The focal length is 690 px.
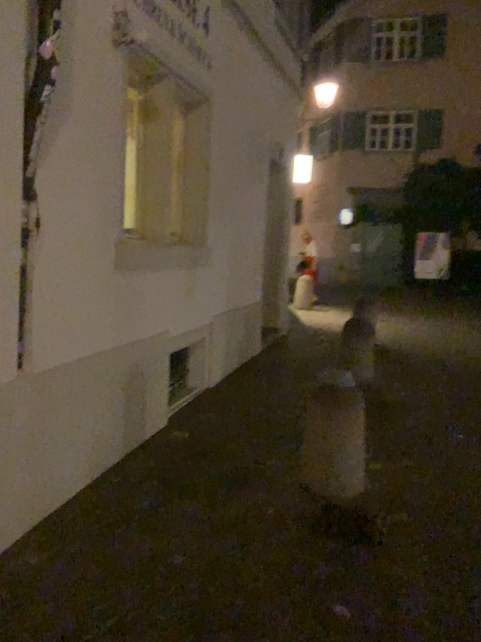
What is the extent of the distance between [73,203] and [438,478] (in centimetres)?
289

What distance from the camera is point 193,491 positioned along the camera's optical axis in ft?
13.0

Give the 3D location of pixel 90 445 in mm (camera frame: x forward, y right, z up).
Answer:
(3972, -866, -716)

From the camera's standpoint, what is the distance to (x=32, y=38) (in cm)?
299

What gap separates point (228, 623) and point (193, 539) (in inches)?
27.3

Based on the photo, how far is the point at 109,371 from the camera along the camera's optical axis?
417cm

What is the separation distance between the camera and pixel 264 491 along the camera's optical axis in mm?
4078

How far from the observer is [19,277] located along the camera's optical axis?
310 cm

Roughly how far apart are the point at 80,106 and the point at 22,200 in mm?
772

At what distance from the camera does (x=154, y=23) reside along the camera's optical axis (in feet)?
14.8

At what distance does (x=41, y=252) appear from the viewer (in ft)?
10.7

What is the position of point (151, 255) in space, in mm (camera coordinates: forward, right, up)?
(4722, -617, 455)

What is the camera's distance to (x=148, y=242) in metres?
4.83

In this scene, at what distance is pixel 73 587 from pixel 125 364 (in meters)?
1.74

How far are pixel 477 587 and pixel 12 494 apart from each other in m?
2.16

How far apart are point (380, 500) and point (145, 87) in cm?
315

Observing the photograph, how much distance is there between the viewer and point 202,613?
277cm

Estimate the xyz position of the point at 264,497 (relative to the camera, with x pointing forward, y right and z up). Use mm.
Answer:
(3984, 134, -1002)
